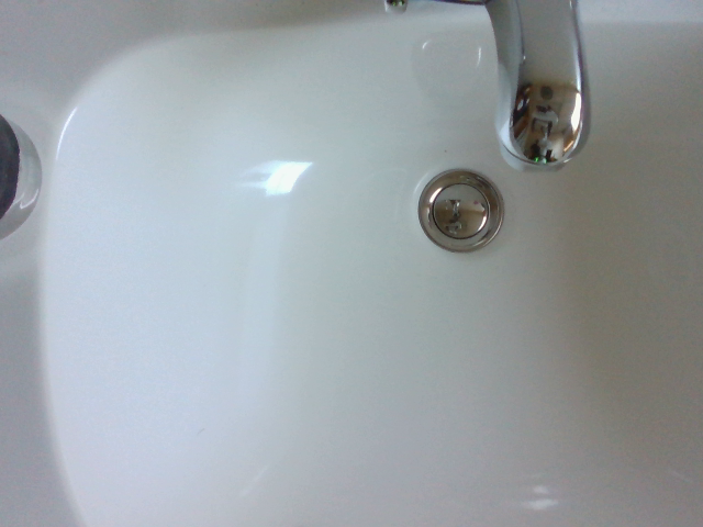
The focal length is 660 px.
What distance separates the spot at (529, 435) from the camera?
Around 31.9 cm
What distance separates the spot at (637, 461) from the camera?
Around 31.7 cm
What distance separates the spot at (391, 441) from the camera?
Around 32.0 cm
What distance separates the spot at (448, 484) from the camera?
Around 31.8 cm
What distance separates the spot at (393, 461) from the camera?
Around 31.9 cm
What distance separates the spot at (554, 449) from the camera?
Around 31.8 cm
